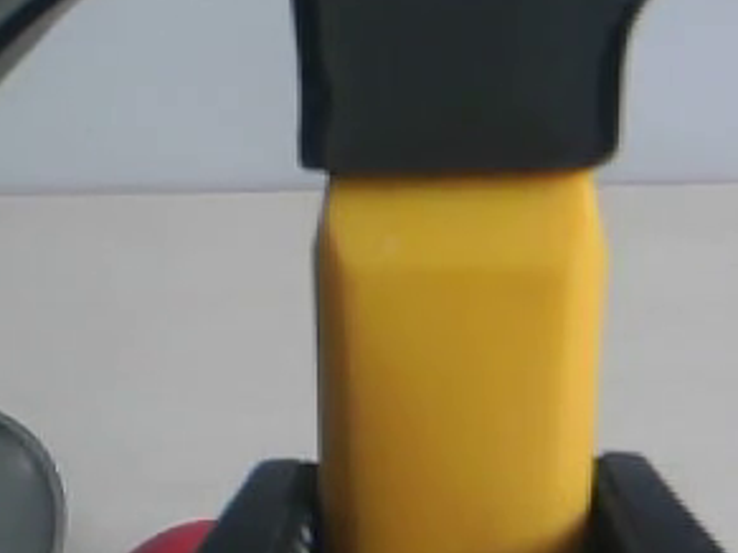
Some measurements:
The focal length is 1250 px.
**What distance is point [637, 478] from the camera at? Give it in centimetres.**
Its depth is about 11.2 cm.

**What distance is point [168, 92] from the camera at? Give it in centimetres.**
Its depth is about 70.7 cm.

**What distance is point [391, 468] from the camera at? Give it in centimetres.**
Its depth is about 9.4 cm.

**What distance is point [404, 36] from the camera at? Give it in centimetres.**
Its depth is about 8.4 cm.

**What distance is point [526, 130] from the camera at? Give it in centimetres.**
Its depth is about 8.7 cm.

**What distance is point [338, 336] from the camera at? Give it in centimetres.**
Its depth is about 9.2 cm.

